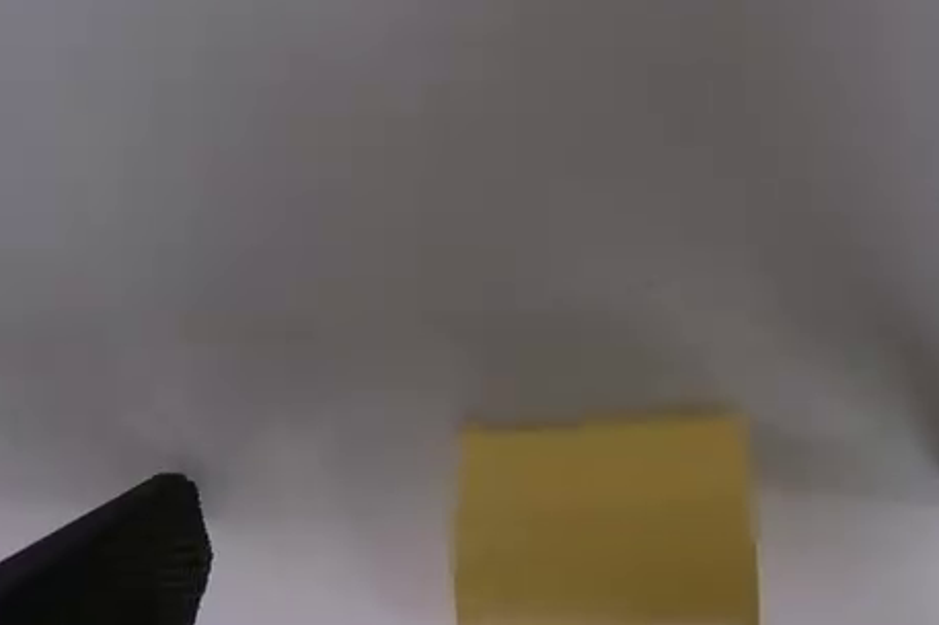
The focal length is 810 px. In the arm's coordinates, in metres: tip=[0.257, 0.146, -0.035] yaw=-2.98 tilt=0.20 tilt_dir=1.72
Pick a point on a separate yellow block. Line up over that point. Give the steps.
Separate yellow block: pixel (607, 543)
Spot straight below the gripper: (589, 516)
Gap right in the image ≈ 0.001 m
Gap up in the image ≈ 0.003 m
Image right, in the arm's axes = (cos(yaw), sin(yaw)) = (cos(-2.98), sin(-2.98)) = (-0.987, -0.161)
Image up, in the arm's axes = (-sin(yaw), cos(yaw)) = (0.161, -0.987)
Move = gap right × image right + gap up × image up = 0.001 × (-0.987, -0.161) + 0.003 × (0.161, -0.987) = (-0.001, -0.003) m
New position = tip + move = (0.257, 0.146) + (-0.001, -0.003) = (0.256, 0.143) m
Distance to move = √((-0.001)² + (-0.003)²) = 0.003 m
Lined up already (within 0.02 m)? 0.003 < 0.02, so yes
